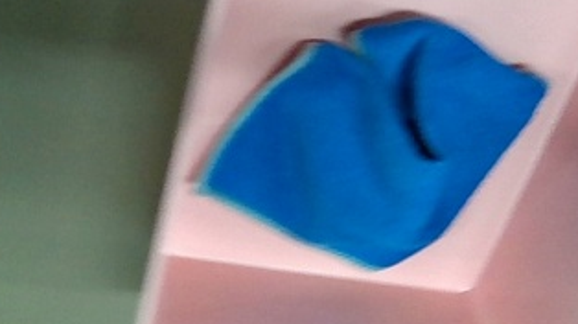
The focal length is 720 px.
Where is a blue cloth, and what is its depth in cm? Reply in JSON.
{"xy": [363, 148], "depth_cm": 38.8}
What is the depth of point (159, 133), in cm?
40.9
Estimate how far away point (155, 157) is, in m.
0.416
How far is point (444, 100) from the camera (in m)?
0.371
